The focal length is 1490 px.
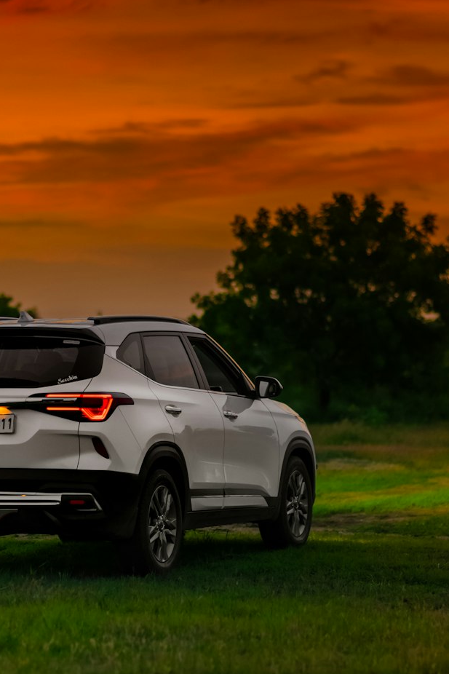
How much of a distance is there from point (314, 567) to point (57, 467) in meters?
2.53

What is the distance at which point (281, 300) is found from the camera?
63572mm

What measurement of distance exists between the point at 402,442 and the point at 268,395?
29.1 meters

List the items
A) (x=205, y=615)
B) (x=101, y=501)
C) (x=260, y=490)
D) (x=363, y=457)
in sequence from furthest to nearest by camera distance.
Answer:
(x=363, y=457) > (x=260, y=490) > (x=101, y=501) > (x=205, y=615)

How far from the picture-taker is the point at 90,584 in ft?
34.5

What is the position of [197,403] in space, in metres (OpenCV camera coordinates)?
(-0.22, 0.55, 12.30)

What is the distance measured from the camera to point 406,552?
13355mm

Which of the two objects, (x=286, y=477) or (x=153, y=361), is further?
(x=286, y=477)

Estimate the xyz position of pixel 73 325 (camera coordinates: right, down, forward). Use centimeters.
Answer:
(-114, -9, 1121)

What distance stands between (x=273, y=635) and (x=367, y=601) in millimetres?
1801

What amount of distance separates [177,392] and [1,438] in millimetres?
1746

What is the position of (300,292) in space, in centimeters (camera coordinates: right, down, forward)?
(325, -187, 6369)

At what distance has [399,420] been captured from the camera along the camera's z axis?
61.3 metres

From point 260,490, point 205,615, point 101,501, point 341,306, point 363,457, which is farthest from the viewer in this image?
point 341,306

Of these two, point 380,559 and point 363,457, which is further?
point 363,457

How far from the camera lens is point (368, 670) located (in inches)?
280

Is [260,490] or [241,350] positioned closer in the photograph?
[260,490]

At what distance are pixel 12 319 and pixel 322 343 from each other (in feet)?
167

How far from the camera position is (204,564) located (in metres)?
12.4

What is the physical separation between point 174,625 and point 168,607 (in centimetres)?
79

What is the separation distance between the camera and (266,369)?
2510 inches

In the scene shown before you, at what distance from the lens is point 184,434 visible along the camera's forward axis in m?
11.9

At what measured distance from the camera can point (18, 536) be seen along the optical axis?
625 inches
